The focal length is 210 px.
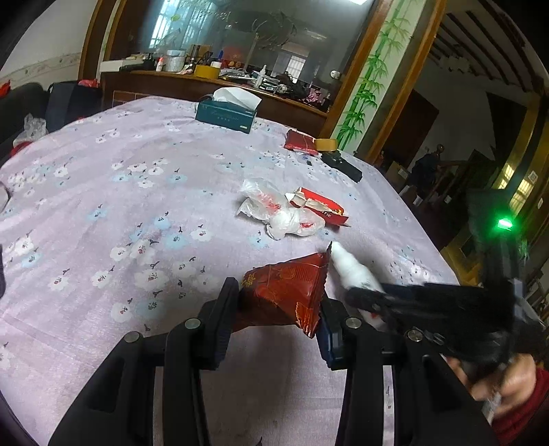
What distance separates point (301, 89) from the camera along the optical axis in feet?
2.450

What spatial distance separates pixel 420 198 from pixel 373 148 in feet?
8.218

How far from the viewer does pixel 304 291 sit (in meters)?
0.095

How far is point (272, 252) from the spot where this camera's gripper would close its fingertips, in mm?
88

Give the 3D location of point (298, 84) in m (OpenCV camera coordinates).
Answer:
(0.107, -0.617, 0.751)

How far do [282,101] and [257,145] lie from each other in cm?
44.4

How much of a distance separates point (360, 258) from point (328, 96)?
795 millimetres

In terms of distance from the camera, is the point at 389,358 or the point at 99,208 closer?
the point at 389,358

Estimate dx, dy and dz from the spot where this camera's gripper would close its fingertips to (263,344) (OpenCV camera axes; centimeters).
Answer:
(-0.7, 5.3, 1.1)

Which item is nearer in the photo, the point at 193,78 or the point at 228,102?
the point at 228,102

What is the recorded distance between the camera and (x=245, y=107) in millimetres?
460

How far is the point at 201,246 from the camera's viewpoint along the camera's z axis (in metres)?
0.193

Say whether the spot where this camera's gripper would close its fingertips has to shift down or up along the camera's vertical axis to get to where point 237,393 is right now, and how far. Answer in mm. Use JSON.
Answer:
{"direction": "down", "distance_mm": 75}

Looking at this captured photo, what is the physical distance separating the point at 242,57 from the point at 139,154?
814mm

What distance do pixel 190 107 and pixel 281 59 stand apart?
1.758ft

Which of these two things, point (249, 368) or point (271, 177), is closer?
point (249, 368)

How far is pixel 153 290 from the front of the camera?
0.141m

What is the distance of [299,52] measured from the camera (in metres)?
0.706

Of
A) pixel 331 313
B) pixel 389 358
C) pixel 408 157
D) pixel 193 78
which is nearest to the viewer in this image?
pixel 389 358

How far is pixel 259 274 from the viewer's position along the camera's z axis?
0.110 m

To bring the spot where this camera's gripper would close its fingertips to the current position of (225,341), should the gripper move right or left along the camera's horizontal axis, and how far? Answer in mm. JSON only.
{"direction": "left", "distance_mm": 19}

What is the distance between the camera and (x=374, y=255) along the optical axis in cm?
27.6

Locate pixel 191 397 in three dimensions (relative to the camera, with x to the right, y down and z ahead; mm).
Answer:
(-23, 47, 41)

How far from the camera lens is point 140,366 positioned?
52mm

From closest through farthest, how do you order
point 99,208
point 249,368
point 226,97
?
point 249,368, point 99,208, point 226,97

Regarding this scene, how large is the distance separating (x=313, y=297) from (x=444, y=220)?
3.239 m

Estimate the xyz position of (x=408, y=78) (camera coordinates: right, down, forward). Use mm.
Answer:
(600, -664, 613)
